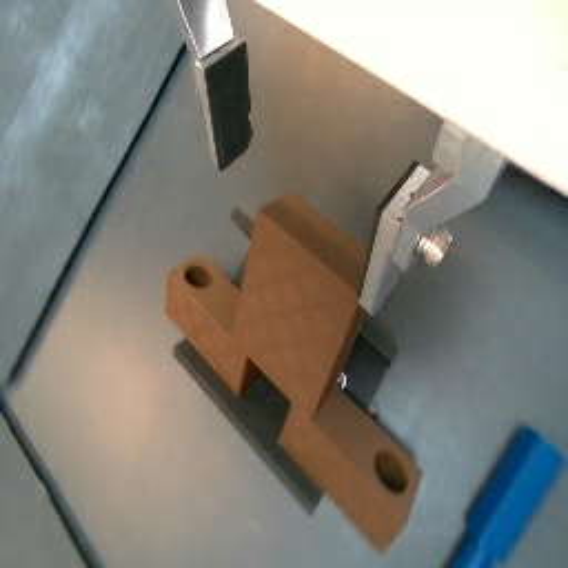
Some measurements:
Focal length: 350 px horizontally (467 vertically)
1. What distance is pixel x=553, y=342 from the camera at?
20.5 centimeters
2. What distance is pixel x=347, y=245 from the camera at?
17.1 centimeters
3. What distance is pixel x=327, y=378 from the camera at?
17.4 centimeters
